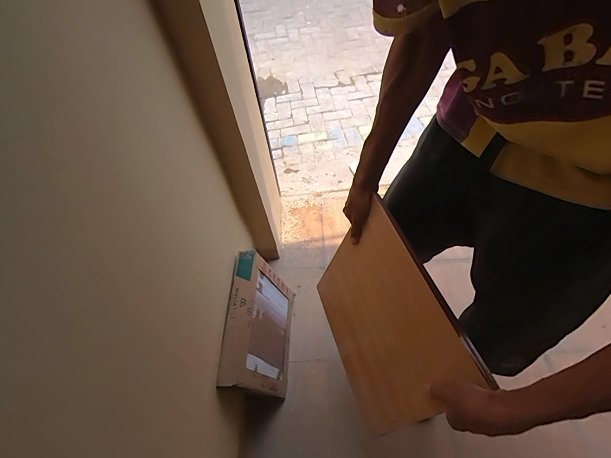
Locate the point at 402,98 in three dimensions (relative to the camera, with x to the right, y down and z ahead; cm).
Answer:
(16.3, -21.9, 50.8)

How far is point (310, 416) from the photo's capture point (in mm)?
1082

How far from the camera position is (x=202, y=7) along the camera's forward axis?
560mm

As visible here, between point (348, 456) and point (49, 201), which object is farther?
point (348, 456)

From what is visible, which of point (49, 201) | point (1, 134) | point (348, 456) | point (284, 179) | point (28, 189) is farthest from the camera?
point (284, 179)

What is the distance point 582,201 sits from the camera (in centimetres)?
44.1

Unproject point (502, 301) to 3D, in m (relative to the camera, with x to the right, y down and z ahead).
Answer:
(0.369, 0.135, 0.567)

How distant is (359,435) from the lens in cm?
106.5

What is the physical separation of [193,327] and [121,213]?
48.6 cm

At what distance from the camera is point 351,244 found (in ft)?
2.333

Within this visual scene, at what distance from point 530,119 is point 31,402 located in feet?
2.930

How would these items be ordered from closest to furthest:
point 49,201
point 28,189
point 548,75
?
point 548,75 → point 28,189 → point 49,201

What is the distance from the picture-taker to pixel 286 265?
1.417 m

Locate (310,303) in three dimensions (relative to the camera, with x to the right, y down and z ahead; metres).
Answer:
(0.020, 0.325, 1.318)

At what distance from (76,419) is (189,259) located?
1.525ft

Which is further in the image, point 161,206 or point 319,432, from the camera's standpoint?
point 319,432

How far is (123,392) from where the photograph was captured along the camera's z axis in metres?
0.670

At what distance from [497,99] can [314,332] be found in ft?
3.625

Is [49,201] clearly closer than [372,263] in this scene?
Yes

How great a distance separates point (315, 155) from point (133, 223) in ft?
4.630

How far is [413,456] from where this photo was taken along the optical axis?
102.6 cm

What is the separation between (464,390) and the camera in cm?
42.6

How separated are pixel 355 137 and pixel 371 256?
1.553 m
